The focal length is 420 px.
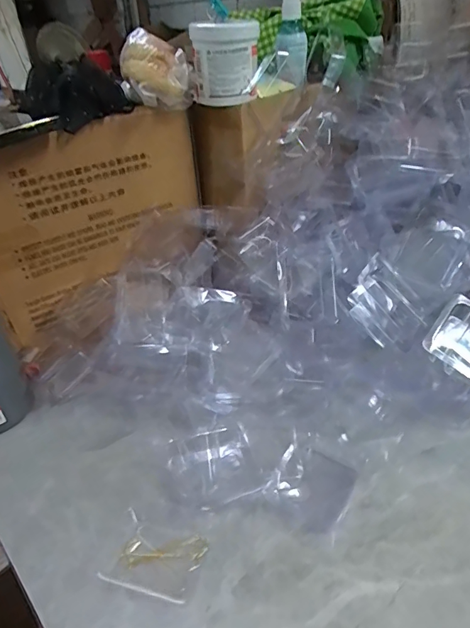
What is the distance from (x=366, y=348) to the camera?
18.44 inches

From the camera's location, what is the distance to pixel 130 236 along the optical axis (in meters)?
0.555

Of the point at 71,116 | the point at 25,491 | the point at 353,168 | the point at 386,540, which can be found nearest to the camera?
the point at 386,540

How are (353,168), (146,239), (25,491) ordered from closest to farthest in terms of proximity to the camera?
(25,491) → (353,168) → (146,239)

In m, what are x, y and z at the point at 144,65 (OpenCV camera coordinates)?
(-0.100, -0.272, 0.466)

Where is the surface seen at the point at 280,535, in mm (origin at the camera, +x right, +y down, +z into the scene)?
(38, 186, 355)

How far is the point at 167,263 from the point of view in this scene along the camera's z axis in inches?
20.11

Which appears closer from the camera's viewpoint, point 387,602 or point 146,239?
point 387,602

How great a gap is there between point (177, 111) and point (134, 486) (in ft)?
1.380

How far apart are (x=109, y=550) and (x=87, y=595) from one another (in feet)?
0.114

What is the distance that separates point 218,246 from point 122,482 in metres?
0.289

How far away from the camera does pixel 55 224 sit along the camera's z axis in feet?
1.614

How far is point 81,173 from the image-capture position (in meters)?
0.480

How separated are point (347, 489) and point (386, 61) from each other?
1.908 ft

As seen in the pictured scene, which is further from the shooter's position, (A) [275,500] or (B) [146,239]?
(B) [146,239]

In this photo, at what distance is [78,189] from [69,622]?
41.5 centimetres

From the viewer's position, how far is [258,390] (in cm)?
48.1

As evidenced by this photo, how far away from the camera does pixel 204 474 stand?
1.310 ft

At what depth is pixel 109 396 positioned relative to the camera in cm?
46.8

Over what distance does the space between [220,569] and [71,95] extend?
1.529 ft

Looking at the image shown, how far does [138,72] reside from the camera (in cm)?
46.5

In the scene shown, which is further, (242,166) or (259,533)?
(242,166)

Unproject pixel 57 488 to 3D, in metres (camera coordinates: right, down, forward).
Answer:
(-0.168, 0.165, 0.401)
